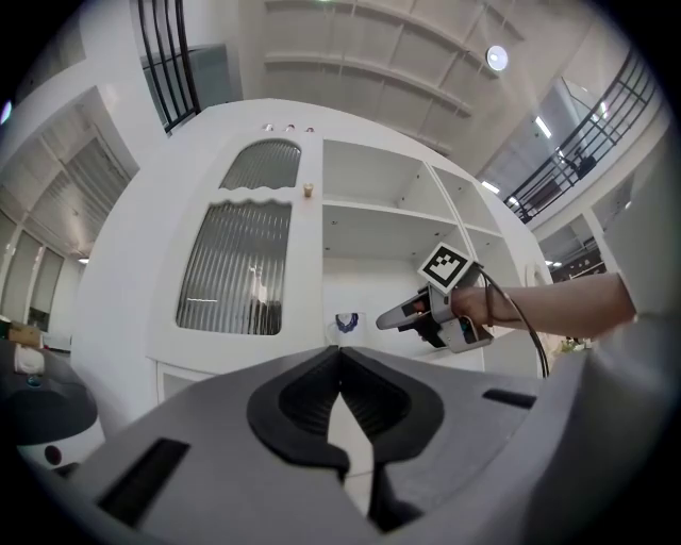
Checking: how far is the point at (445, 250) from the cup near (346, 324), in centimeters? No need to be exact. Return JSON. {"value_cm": 25}
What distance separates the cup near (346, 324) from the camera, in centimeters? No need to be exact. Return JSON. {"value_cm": 35}
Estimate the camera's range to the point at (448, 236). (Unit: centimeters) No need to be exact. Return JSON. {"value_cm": 44}
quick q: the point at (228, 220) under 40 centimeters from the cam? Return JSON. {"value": true}
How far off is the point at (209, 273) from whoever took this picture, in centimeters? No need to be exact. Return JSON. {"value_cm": 23}
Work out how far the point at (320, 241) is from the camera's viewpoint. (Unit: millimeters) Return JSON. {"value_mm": 275}
